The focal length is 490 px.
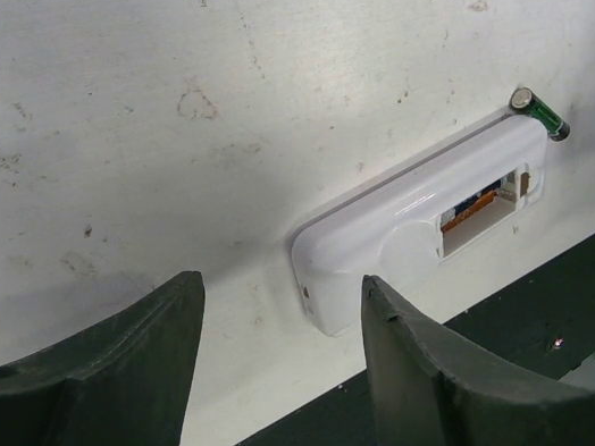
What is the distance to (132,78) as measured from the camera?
135mm

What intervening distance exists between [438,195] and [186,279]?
10.8cm

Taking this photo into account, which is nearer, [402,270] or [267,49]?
[267,49]

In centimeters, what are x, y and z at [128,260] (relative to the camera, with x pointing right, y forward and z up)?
(-5.3, 15.4, -1.2)

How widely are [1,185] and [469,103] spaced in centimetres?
17.7

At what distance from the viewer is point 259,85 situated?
15.5 cm

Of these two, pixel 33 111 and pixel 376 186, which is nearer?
pixel 33 111

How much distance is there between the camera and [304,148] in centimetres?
17.3

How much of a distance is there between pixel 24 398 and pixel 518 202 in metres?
0.21

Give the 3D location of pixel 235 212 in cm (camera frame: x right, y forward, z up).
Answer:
(-2.1, 16.8, 0.3)

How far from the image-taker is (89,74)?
128mm

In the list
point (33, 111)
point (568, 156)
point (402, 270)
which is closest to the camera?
point (33, 111)

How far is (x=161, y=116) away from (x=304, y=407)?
150 mm

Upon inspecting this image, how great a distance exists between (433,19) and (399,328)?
0.13 meters

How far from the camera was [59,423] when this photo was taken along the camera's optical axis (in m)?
0.06

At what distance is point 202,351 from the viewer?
0.18 metres

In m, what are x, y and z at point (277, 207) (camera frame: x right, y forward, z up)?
(-0.007, 0.177, 0.006)

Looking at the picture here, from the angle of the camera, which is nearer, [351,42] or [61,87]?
[61,87]

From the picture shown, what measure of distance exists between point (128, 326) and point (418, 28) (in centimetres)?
14.7

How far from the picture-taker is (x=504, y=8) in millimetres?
201

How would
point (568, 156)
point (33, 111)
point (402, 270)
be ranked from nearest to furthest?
point (33, 111) < point (402, 270) < point (568, 156)

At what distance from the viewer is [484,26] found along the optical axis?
198 millimetres

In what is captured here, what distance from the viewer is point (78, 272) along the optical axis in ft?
0.48
